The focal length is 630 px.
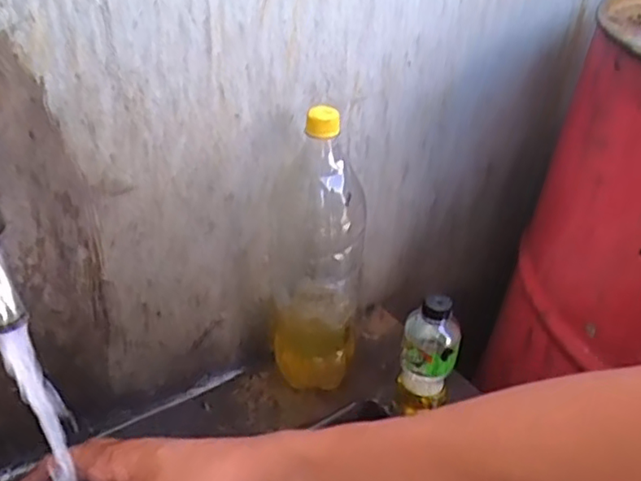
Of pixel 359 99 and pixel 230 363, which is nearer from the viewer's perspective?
pixel 359 99

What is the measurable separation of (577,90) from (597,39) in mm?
56

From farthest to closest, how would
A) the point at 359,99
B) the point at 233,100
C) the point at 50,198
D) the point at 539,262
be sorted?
the point at 539,262
the point at 359,99
the point at 233,100
the point at 50,198

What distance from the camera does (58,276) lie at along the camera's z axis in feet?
1.79

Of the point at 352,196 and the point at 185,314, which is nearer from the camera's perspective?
the point at 352,196

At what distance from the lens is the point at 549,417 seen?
301mm

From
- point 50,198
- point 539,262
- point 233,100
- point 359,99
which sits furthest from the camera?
point 539,262

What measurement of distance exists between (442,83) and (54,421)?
0.55m

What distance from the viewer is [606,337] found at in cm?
63.0

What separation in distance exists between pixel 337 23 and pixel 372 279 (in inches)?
13.50

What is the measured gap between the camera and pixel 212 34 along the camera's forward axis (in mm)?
521

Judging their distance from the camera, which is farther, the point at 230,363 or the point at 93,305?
the point at 230,363

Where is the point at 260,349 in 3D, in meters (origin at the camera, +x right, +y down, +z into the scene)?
(-0.072, 0.131, 0.754)

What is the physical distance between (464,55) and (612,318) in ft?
1.08

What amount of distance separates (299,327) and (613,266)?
1.077 ft

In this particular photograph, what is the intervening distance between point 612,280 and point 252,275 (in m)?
0.37

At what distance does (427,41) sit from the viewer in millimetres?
679

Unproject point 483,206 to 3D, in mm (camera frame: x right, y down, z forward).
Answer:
(230, -48, 885)

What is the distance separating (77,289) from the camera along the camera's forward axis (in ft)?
1.85

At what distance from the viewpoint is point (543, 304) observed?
28.33 inches

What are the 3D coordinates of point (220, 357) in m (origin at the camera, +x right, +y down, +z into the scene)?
(-0.116, 0.136, 0.727)

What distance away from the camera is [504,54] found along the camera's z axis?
0.75 meters

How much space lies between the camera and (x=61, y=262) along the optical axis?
540mm
